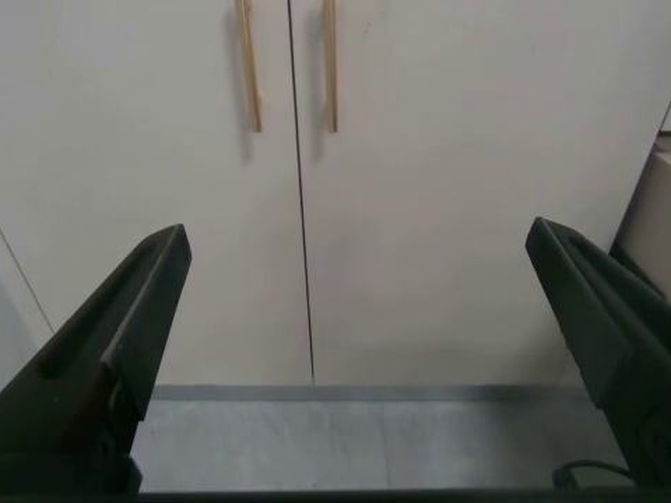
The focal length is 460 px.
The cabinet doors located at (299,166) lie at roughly 48.6 cm from the camera.
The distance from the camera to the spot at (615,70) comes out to 42.5 cm.
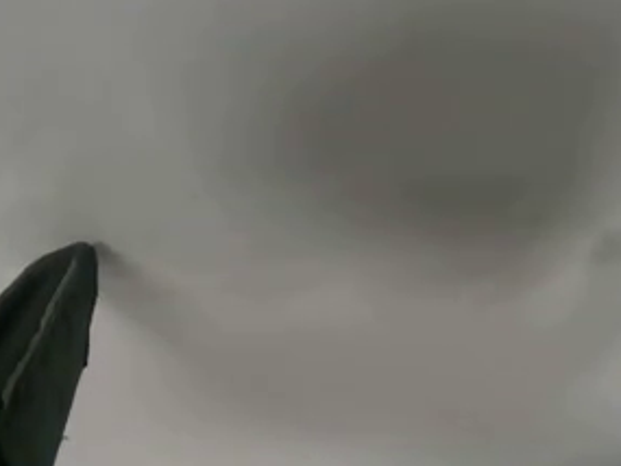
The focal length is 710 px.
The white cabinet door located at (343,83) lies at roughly 11.7 cm from the camera.
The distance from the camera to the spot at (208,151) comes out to 12.7 cm.
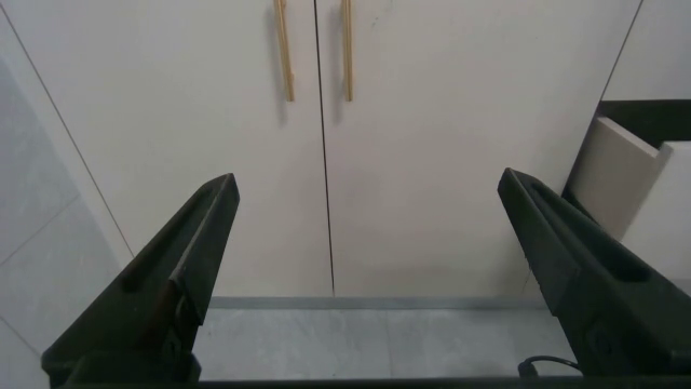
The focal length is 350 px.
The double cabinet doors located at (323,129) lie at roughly 48.7 cm from the camera.
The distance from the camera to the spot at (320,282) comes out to 67.8 cm.
